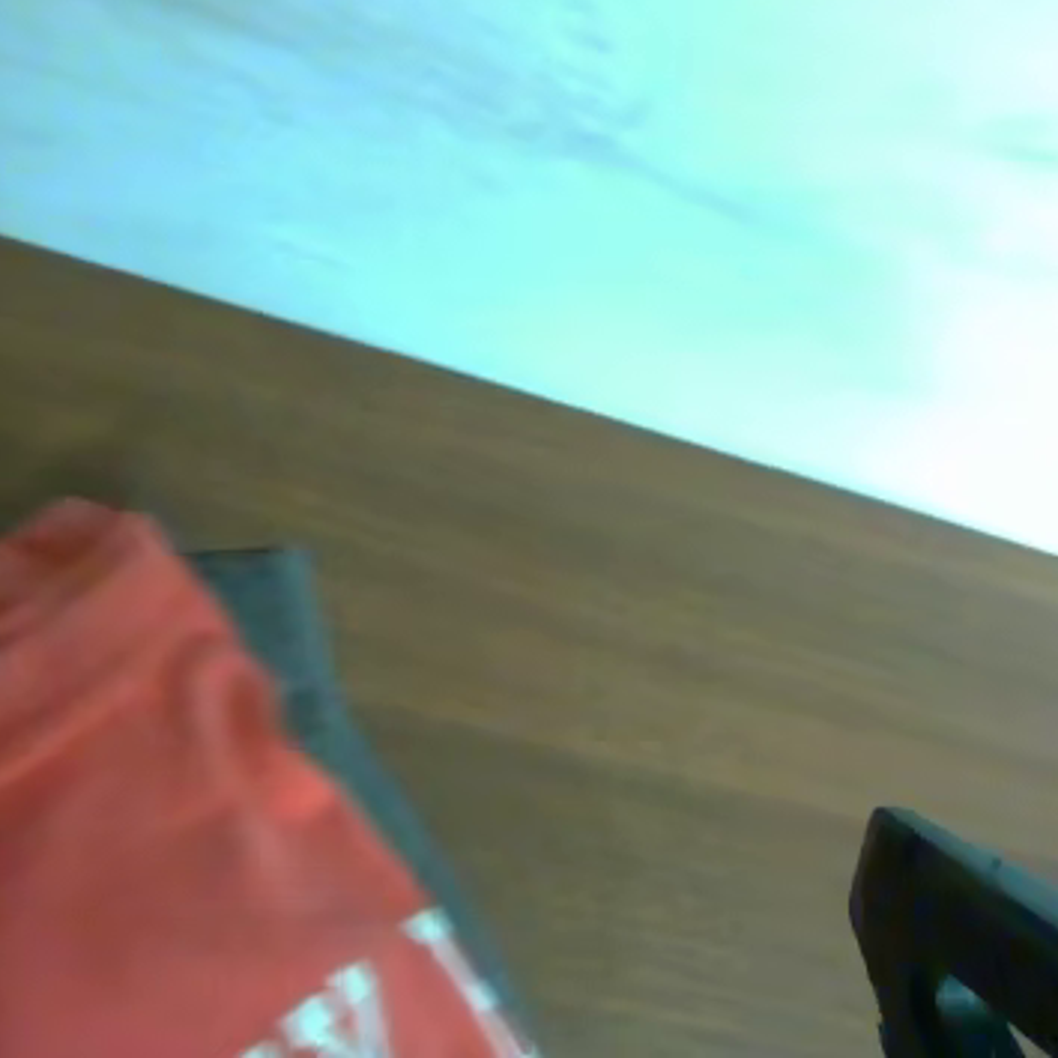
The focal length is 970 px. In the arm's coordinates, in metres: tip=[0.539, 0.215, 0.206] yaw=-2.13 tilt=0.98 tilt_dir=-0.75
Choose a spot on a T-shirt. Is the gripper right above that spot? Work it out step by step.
T-shirt: at (171, 907)
Where the gripper would land: (248, 942)
Gap right in the picture ≈ -0.013 m
Gap up in the picture ≈ 0.005 m
Picture right, in the arm's axes = (cos(yaw), sin(yaw)) = (cos(-2.13), sin(-2.13)) = (-0.531, -0.848)
Picture up, in the arm's axes = (-sin(yaw), cos(yaw)) = (0.848, -0.531)
Move = gap right × picture right + gap up × picture up = -0.013 × (-0.531, -0.848) + 0.005 × (0.848, -0.531) = (0.011, 0.008) m
Goal = tip + move = (0.539, 0.215) + (0.011, 0.008) = (0.550, 0.223) m
Distance to move = √(0.011² + 0.008²) = 0.014 m
Lined up (within 0.02 m)? 0.014 < 0.02, so yes
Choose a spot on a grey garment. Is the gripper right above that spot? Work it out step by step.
Grey garment: at (258, 581)
Where the gripper would land: (248, 942)
Gap right in the picture ≈ 0.003 m
Gap up in the picture ≈ 0.091 m
Picture right, in the arm's axes = (cos(yaw), sin(yaw)) = (cos(-2.13), sin(-2.13)) = (-0.531, -0.848)
Picture up, in the arm's axes = (-sin(yaw), cos(yaw)) = (0.848, -0.531)
Move = gap right × picture right + gap up × picture up = 0.003 × (-0.531, -0.848) + 0.091 × (0.848, -0.531) = (0.076, -0.051) m
Goal = tip + move = (0.539, 0.215) + (0.076, -0.051) = (0.615, 0.164) m
Distance to move = √(0.076² + (-0.051)²) = 0.092 m
Lined up (within 0.02 m)? 0.092 ≥ 0.02, so no
